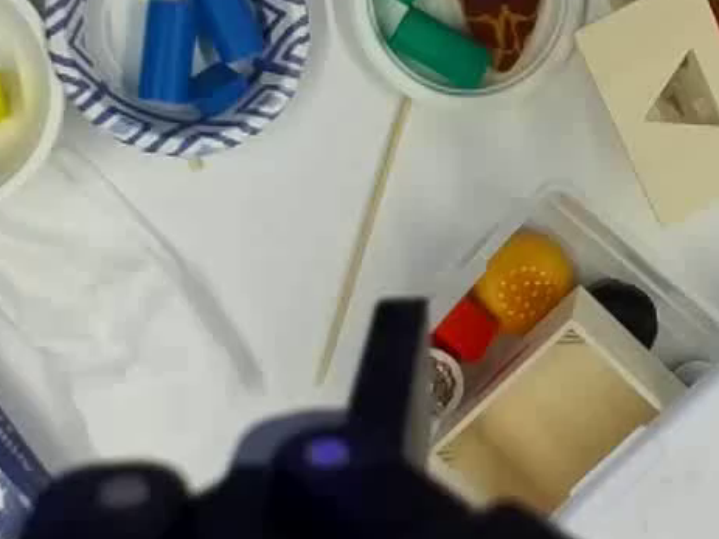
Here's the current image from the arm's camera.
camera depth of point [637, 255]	77 cm.
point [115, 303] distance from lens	74 cm.
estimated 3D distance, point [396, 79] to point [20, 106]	22 cm.
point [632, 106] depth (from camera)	64 cm.
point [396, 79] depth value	72 cm.
